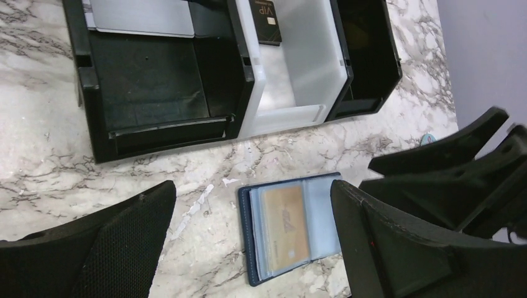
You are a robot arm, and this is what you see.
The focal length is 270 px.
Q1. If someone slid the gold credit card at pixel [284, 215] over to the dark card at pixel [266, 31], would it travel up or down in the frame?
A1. up

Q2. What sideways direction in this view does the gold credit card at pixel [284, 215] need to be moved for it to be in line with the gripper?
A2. left

